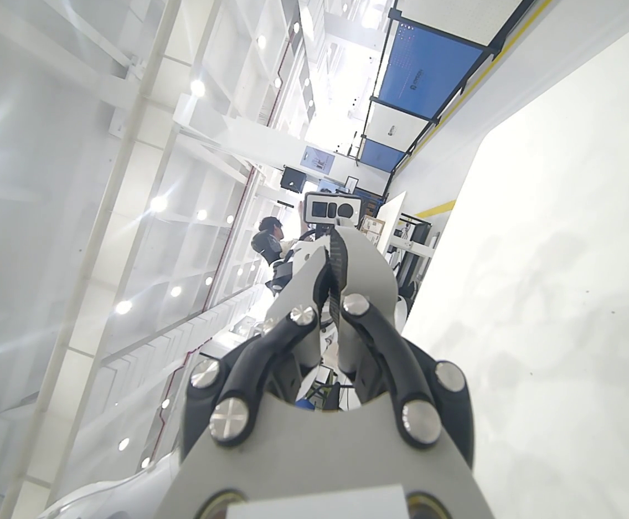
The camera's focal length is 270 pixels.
How far off is the spot at pixel [140, 104] from whoever took this picture? [m] Leave out the unit. 3.04
Which is the closer of the two, the spot at pixel [150, 286] or the spot at pixel [622, 414]? spot at pixel [622, 414]
I need to know which of the spot at pixel [135, 92] and the spot at pixel [553, 35] is farther from the camera. spot at pixel [135, 92]
Please verify whether the lens is less than 1.7 m from the spot at pixel [458, 80]. Write 1 for yes and 0 for no. 0
2 m — is the spot at pixel [392, 111] closer than that to the camera? Write 1 for yes and 0 for no. 0
In the actual world, the spot at pixel [140, 104] is how far from the spot at pixel [553, 35]? [m] Leave out the unit. 3.92
